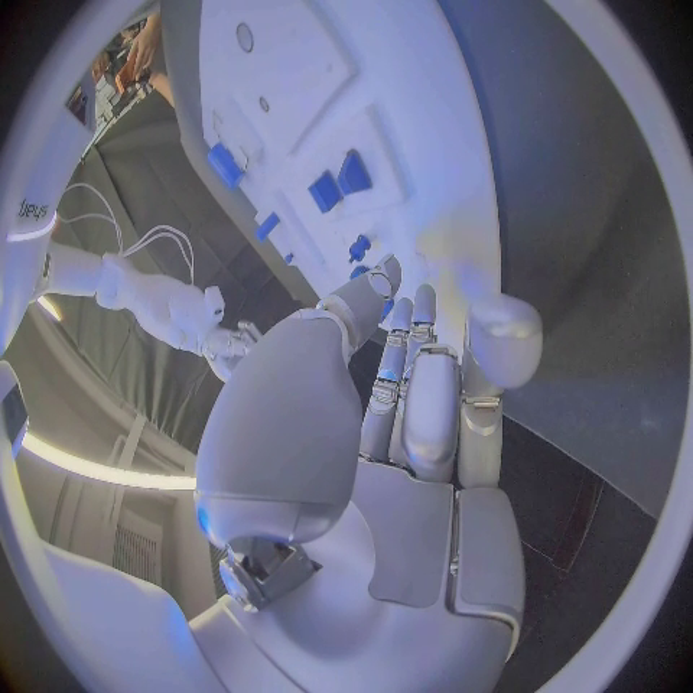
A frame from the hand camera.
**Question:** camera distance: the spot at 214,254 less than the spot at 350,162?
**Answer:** No.

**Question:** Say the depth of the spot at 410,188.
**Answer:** 4.0 inches.

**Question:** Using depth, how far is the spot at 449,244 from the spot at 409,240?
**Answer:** 1.3 inches.

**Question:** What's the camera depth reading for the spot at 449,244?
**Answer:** 4.4 inches.

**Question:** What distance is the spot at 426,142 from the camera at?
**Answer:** 2.9 inches.

